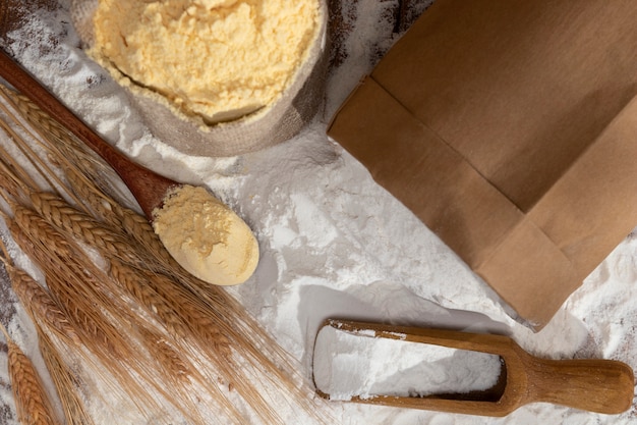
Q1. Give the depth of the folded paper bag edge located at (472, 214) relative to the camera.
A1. Approx. 42.5 cm

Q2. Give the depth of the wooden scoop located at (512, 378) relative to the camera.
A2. Approx. 48.7 cm

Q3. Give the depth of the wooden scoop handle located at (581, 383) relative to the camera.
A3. Approx. 49.0 cm

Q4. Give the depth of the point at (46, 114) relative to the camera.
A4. Approx. 50.6 cm

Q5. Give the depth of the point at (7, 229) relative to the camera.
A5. Approx. 52.8 cm

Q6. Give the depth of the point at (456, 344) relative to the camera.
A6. Approx. 49.1 cm

